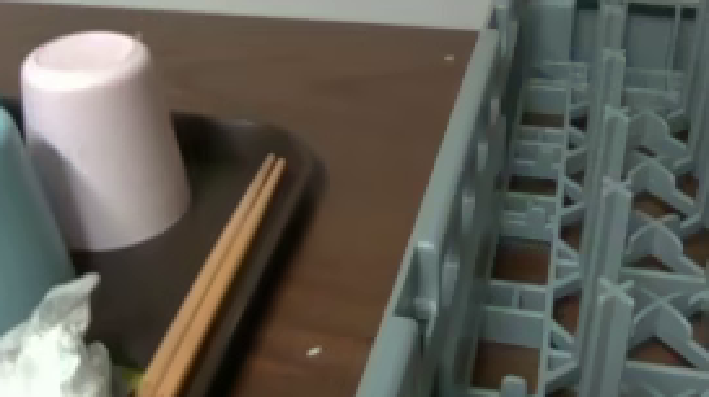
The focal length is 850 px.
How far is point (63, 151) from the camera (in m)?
0.363
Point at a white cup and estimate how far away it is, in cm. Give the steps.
Pixel: (92, 97)
Endpoints: (70, 34), (133, 243)
Size in the image = sqrt((133 - 70)^2 + (243 - 34)^2) = 218 px
True size: about 10.0 cm
Depth = focal length * true size / size in the image = 850 * 10.0 / 218 = 39.0 cm
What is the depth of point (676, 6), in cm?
47.7
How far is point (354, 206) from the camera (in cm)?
42.4
